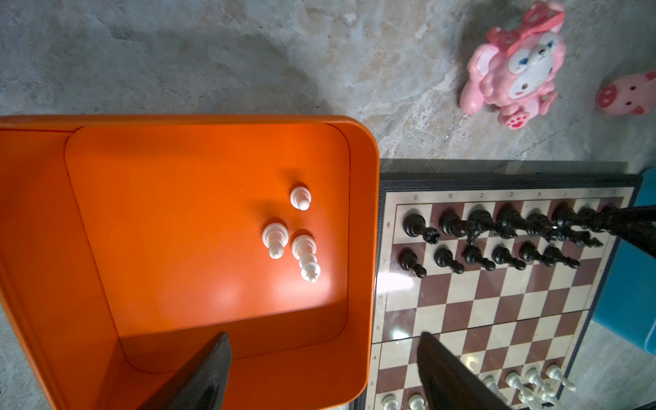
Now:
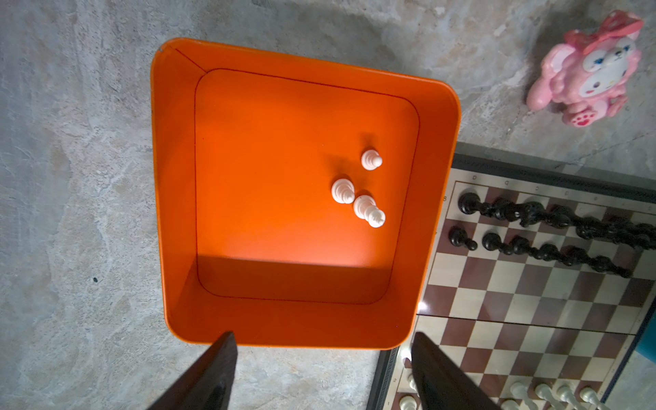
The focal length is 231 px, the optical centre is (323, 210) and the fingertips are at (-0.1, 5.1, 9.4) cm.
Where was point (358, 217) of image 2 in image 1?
[298, 259]
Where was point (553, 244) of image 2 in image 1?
[504, 247]
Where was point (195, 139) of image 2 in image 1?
[81, 212]
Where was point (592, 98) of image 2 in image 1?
[523, 99]
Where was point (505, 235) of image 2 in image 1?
[456, 247]
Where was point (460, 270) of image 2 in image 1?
[416, 291]
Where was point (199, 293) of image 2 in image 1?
[131, 377]
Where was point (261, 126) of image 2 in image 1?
[161, 183]
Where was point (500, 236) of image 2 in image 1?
[451, 250]
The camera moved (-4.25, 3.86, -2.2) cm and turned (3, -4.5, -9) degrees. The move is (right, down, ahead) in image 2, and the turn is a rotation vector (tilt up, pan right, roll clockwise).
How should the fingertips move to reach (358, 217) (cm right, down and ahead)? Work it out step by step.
Match in image 1: (298, 259)
Lens distortion: small
With the camera's turn undone = (298, 259) rotated by (-3, 4.5, 9) degrees = (308, 268)
Disparity in y = 268 - 217 = 51 px
Pixels from centre = 268 - 210 = 58 px
Depth = (focal length × move down - pixels from centre × move ahead) / disparity = (231 × 3.86 - 58 × (-2.2)) / 51 = (891.66 - (-127.6)) / 51 = 1019.26 / 51 = 20.0 cm
Right of the camera = (x - centre x) × depth / focal length = (358 - 323) × 20.0 / 231 = 3.0 cm
Down from the camera = (y - centre y) × depth / focal length = (217 - 210) × 20.0 / 231 = 0.6 cm
From the fingertips = (right, down, depth) - fingertips = (3.0, 0.6, 20.0) - (-0.1, 5.1, 9.4) = (3.1, -4.5, 10.6) cm
Would the fingertips close on that exact spot? no
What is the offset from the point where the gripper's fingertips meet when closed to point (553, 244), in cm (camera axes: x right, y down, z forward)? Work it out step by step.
Match in image 1: (504, 247)
Lens distortion: small
With the camera's turn undone = (504, 247) rotated by (-3, 4.5, 9) degrees = (528, 294)
Disparity in y = 294 - 244 = 50 px
Pixels from centre = 294 - 210 = 84 px
Depth = (focal length × move down - pixels from centre × move ahead) / disparity = (231 × 3.86 - 84 × (-2.2)) / 50 = (891.66 - (-184.8)) / 50 = 1076.46 / 50 = 21.5 cm
Right of the camera ≈ 21.5 cm
Down from the camera ≈ 3.0 cm
From the fingertips = (right, down, depth) - fingertips = (21.5, 3.0, 21.5) - (-0.1, 5.1, 9.4) = (21.6, -2.1, 12.1) cm
Would the fingertips close on that exact spot? no
